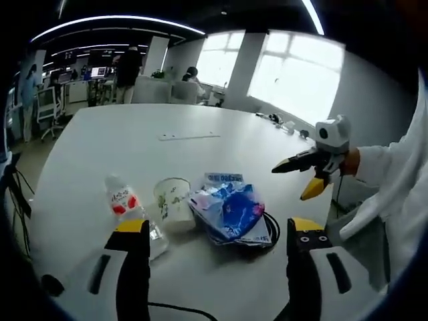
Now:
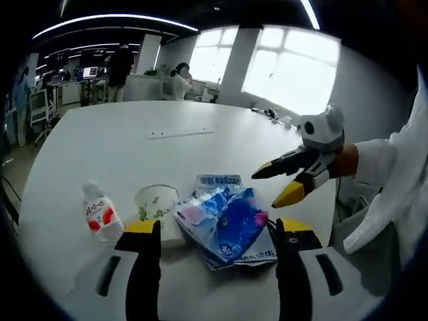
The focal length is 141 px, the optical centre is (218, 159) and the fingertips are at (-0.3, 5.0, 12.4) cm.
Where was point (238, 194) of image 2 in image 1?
[239, 189]
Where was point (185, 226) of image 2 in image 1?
[196, 210]
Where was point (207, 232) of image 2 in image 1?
[214, 214]
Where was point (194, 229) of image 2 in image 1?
[203, 212]
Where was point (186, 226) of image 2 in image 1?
[197, 210]
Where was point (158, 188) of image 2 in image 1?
[174, 180]
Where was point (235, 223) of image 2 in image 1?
[236, 211]
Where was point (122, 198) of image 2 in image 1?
[142, 189]
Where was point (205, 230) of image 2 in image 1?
[213, 213]
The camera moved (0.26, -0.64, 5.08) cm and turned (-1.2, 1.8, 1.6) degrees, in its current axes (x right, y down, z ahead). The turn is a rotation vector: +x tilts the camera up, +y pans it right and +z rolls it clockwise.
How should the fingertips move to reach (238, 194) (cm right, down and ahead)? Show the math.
Same point in image 1: (239, 189)
Lens distortion: small
Corrected for the turn = (239, 189) rotated by (1.2, -1.8, -1.6) degrees = (235, 185)
Shift in y = 185 - 194 = -9 px, too small to triangulate
Estimated depth: about 22.8 cm
Right of the camera: about 3.3 cm
Down from the camera: about 5.8 cm
Offset = (right, down, depth) - fingertips = (3.3, 5.8, 22.8) - (-0.3, 5.0, 12.4) = (3.6, 0.8, 10.4) cm
Would the fingertips close on that exact spot? no
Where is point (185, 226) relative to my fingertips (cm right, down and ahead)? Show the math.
Same point in image 1: (196, 210)
Lens distortion: too large to triangulate
Estimated depth: about 15.4 cm
Right of the camera: about -4.0 cm
Down from the camera: about 8.1 cm
Offset = (right, down, depth) - fingertips = (-4.0, 8.1, 15.4) - (-0.3, 5.0, 12.4) = (-3.7, 3.1, 3.0) cm
Would the fingertips close on that exact spot? no
